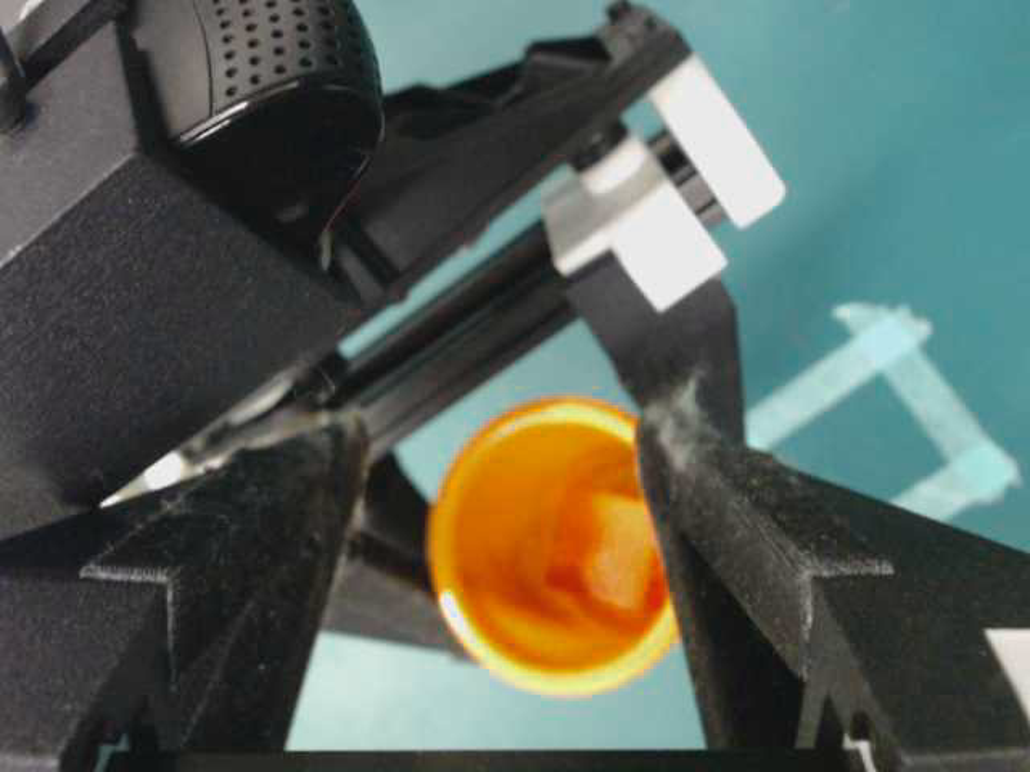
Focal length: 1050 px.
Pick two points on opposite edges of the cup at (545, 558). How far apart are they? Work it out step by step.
Real size ≈ 5.4 cm
Opposite edges: (515, 407), (572, 694)
Size in the image = √((572 − 515)² + (694 − 407)²) = 293 px
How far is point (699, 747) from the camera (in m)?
0.293
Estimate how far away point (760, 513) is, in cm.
10.8
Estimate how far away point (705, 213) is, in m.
0.170
